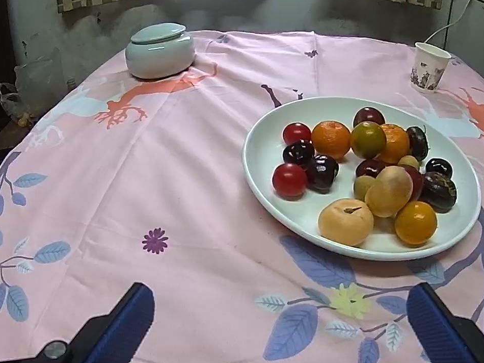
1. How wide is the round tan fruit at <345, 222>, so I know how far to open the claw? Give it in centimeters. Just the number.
4.4
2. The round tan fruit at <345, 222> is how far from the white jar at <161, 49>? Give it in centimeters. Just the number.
45.9
